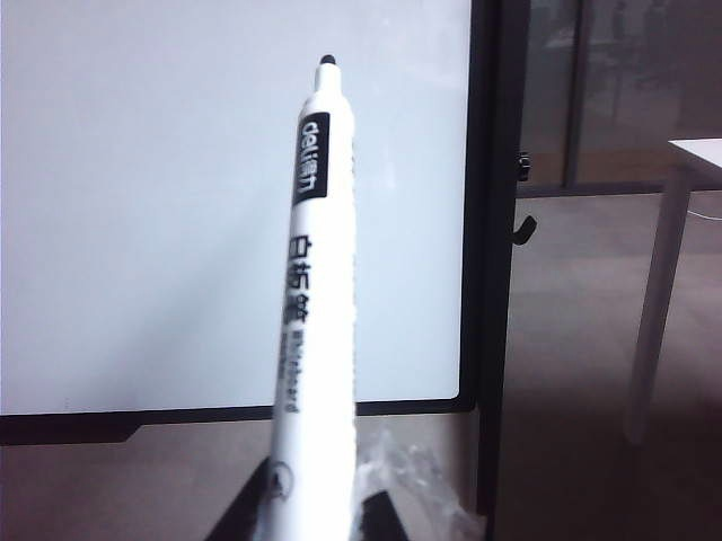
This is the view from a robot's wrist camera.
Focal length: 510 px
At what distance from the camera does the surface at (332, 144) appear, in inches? I'd estimate 4.8 in.
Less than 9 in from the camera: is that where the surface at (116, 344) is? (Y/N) N
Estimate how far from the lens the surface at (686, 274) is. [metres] Approximately 2.224 m.
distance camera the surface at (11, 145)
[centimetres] I'd say 39.1 cm.
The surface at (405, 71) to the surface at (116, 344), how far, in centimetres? Approximately 34.6 cm.
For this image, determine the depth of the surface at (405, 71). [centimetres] About 37.5 cm.
